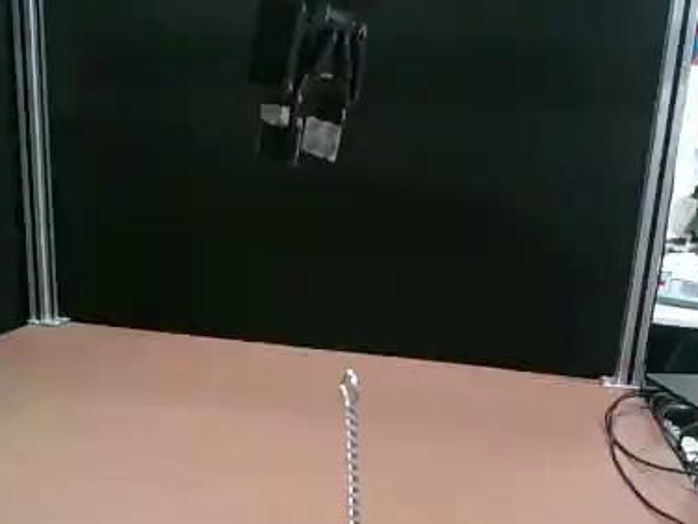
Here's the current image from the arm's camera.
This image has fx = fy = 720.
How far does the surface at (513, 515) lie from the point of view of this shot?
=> The surface at (513, 515) lies at roughly 81 cm from the camera.
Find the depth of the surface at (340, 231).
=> Measured from the camera, the surface at (340, 231) is 140 cm away.
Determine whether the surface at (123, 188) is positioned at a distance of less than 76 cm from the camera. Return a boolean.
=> false
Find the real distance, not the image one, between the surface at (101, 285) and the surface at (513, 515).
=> In the real scene, the surface at (101, 285) and the surface at (513, 515) are separated by 101 cm, point to point.
